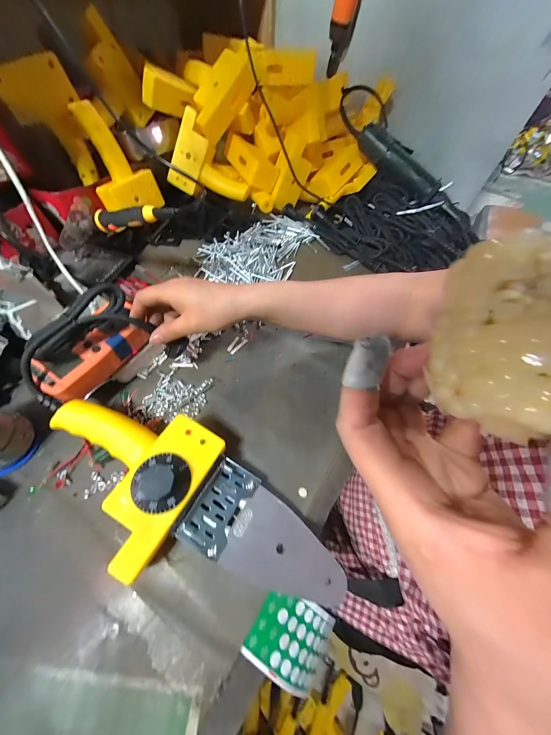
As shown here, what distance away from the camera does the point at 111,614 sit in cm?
20.6

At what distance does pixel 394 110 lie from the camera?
0.526 meters

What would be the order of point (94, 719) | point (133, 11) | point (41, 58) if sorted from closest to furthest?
point (94, 719)
point (41, 58)
point (133, 11)

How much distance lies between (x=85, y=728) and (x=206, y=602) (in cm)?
10.2

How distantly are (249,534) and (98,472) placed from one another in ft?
0.583

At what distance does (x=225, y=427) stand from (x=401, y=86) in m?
0.721

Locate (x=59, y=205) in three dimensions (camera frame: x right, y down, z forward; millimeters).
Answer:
(-368, -277, 414)

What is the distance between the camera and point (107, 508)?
8.02 inches

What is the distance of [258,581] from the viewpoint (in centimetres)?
21.2

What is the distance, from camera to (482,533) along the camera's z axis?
0.266 feet

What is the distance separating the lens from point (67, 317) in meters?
0.236

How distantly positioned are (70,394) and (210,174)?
481 millimetres

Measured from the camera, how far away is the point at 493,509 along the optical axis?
0.111 m

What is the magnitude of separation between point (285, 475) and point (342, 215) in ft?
1.704

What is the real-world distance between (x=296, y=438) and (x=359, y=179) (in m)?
0.544

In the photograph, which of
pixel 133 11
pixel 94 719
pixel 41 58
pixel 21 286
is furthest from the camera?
pixel 133 11

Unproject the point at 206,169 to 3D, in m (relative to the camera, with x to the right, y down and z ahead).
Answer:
(-0.136, -0.391, 0.480)

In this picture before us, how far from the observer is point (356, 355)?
10.3 cm

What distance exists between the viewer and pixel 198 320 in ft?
0.816

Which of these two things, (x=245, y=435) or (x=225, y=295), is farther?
(x=245, y=435)

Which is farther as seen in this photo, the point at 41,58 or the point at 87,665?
the point at 41,58

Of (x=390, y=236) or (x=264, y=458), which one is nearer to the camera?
(x=264, y=458)

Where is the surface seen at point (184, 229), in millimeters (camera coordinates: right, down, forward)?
(-181, -274, 483)
